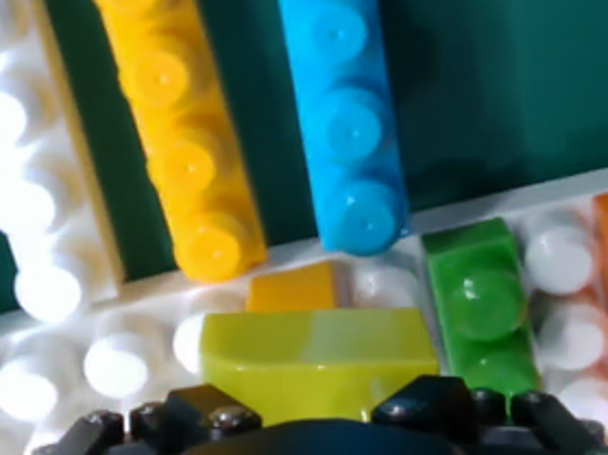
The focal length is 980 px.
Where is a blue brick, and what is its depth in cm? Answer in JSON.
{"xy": [330, 14], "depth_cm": 30.2}
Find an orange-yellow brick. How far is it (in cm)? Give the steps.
Location: (301, 288)
Edge pixels: (250, 292), (336, 284)
Size in pixels = sqrt((336 - 250)**2 + (292 - 284)**2) = 86 px
Physical size ~ 3.2 cm
Depth = focal length * physical size / size in pixels = 980 * 3.2 / 86 = 36.5 cm
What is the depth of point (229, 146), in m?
0.348
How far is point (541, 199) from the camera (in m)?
0.365
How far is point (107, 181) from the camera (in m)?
0.372
